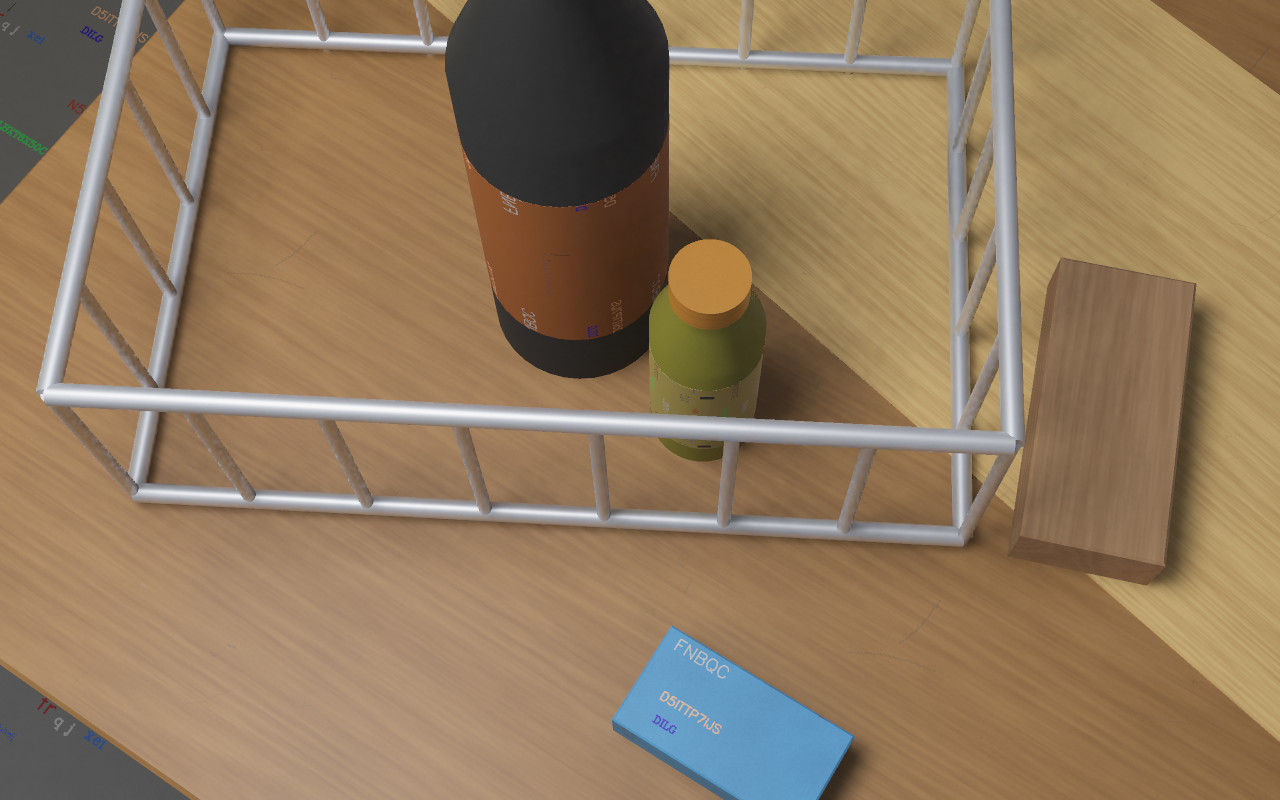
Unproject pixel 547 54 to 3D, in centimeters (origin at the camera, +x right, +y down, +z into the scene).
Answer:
(-2.9, -10.8, 51.3)

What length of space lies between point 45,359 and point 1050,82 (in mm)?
462

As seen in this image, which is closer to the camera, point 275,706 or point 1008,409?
point 1008,409

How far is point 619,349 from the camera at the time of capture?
69.2 centimetres

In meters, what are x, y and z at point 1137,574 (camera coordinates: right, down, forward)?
(0.201, 0.070, 0.660)

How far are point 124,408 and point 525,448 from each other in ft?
0.581

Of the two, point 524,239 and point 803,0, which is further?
point 803,0

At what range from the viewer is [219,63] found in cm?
76.5

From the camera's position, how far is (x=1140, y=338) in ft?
2.238

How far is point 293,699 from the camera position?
0.658 metres

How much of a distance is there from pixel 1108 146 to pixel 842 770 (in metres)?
0.314

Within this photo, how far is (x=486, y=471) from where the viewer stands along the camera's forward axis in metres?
0.695

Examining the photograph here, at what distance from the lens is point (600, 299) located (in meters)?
0.642

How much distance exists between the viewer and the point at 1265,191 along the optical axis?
2.433 ft

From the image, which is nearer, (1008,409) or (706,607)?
(1008,409)

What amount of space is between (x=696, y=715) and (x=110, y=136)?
317 mm

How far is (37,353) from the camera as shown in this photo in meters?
0.719

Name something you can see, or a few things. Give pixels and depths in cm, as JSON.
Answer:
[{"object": "block", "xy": [1104, 422], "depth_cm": 66.8}, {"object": "box", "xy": [728, 726], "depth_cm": 63.0}]
